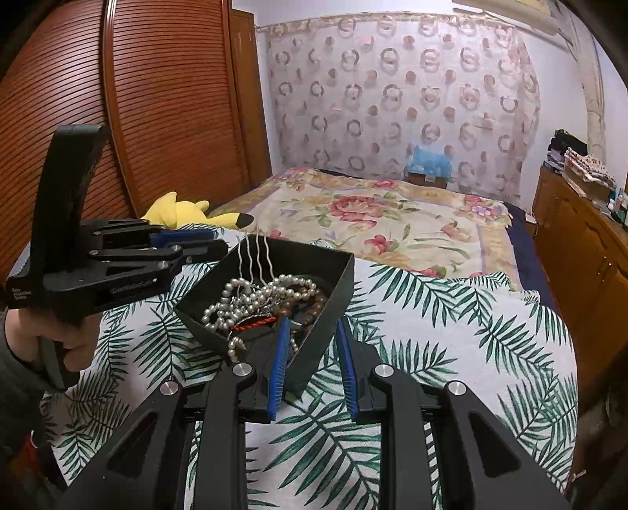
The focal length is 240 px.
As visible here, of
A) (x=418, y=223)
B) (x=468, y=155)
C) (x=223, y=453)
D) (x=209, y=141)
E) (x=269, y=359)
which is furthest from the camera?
(x=468, y=155)

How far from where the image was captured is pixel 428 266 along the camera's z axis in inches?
27.69

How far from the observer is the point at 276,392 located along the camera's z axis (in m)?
0.073

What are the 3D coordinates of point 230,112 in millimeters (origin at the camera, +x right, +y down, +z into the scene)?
(-450, -832, 1082)

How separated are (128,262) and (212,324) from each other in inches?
5.32

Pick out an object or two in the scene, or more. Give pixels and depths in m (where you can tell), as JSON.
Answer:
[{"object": "palm-leaf cloth", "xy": [451, 334], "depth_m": 0.204}, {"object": "slatted wooden door", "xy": [157, 118], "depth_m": 0.726}, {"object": "floral blanket", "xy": [373, 220], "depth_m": 0.976}, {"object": "white pearl necklace", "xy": [251, 294]}, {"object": "black jewelry box", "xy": [334, 283]}]

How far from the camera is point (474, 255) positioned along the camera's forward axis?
0.727 m

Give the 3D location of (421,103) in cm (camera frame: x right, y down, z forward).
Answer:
(83.2, -123.3, 141.6)

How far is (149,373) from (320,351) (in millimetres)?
188

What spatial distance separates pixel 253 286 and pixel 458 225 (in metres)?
0.966

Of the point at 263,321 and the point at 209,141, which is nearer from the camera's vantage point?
the point at 263,321

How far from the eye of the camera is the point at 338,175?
141.8cm

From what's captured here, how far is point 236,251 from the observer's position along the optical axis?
26.0cm

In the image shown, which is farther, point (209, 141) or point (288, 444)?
point (209, 141)

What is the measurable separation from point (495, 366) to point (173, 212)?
823 millimetres

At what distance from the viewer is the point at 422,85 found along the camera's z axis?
4.325 feet

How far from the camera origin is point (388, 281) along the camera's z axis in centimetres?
27.1

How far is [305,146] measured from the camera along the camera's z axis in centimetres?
206.7
